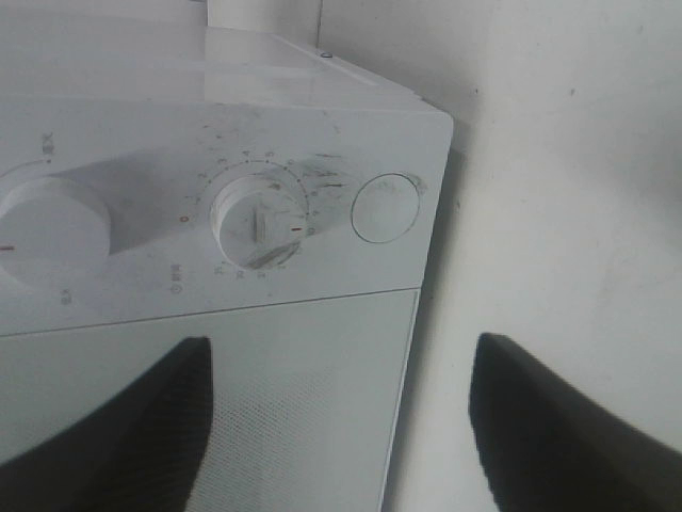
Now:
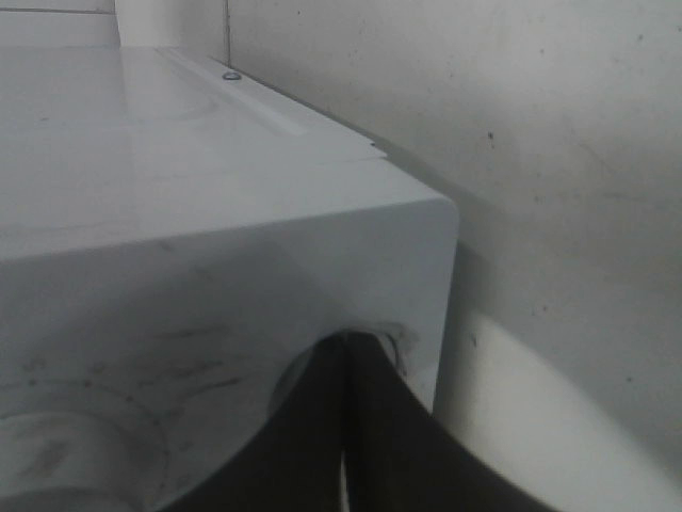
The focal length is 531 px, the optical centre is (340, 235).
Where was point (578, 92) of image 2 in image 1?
[513, 67]
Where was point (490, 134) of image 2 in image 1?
[475, 90]
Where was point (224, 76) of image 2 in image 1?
[321, 54]
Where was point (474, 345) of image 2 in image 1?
[458, 207]
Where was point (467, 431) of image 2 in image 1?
[451, 259]
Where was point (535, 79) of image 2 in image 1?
[497, 61]
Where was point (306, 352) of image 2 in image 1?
[373, 180]
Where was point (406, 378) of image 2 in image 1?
[420, 209]
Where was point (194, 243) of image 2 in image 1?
[335, 114]
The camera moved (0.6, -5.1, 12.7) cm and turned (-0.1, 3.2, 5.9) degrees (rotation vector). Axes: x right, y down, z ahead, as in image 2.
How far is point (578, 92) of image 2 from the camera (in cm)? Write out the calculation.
Match in image 1: (513, 67)
Lens distortion: small
Corrected for the turn = (513, 67) rotated by (0.1, -3.2, -5.9) degrees = (463, 53)
Parallax in x = 463 − 578 = -115 px
Pixels from centre = 463 − 340 = 123 px
Depth = (focal length × move right − pixels from centre × move ahead) ÷ parallax = (531 × 0.6 − 123 × 12.7) ÷ (-115) = (318.6 − 1562.1) ÷ (-115) = -1243.5 ÷ (-115) = 10.8 cm
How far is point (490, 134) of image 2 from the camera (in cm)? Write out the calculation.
Match in image 1: (475, 90)
Lens distortion: small
Corrected for the turn = (475, 90) rotated by (0.1, -3.2, -5.9) degrees = (429, 79)
Parallax in x = 429 − 490 = -61 px
Pixels from centre = 429 − 340 = 89 px
Depth = (focal length × move right − pixels from centre × move ahead) ÷ parallax = (531 × 0.6 − 89 × 12.7) ÷ (-61) = (318.6 − 1130.3) ÷ (-61) = -811.7 ÷ (-61) = 13.3 cm
